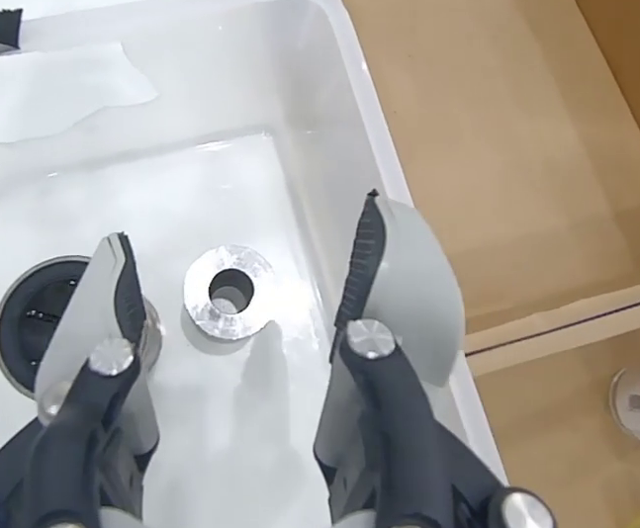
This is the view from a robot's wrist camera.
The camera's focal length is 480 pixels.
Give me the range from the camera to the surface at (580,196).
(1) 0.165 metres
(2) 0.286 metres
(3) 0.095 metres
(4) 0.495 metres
(2)
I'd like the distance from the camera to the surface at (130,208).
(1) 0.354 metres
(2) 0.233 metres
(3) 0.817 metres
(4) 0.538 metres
(2)
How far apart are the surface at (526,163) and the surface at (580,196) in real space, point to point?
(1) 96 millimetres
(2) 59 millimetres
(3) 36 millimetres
(3)
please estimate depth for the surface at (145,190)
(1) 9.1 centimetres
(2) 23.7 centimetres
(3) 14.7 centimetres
(2)
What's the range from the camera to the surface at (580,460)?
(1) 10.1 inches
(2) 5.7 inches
(1)
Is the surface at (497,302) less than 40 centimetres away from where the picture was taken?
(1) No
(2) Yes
(2)
